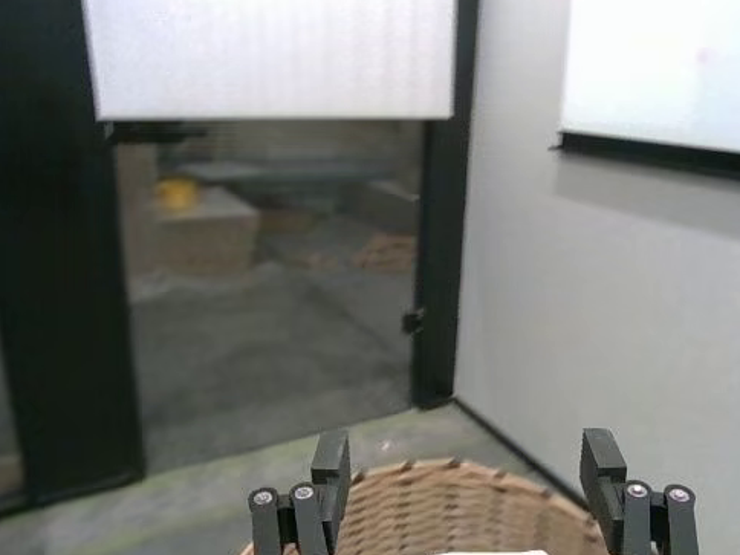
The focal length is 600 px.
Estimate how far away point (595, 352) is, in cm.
159.2
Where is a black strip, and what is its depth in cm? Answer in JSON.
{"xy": [447, 138], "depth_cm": 190.6}
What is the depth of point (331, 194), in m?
1.813
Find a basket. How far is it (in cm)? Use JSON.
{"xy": [416, 508], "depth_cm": 47.5}
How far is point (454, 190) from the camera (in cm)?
197.4
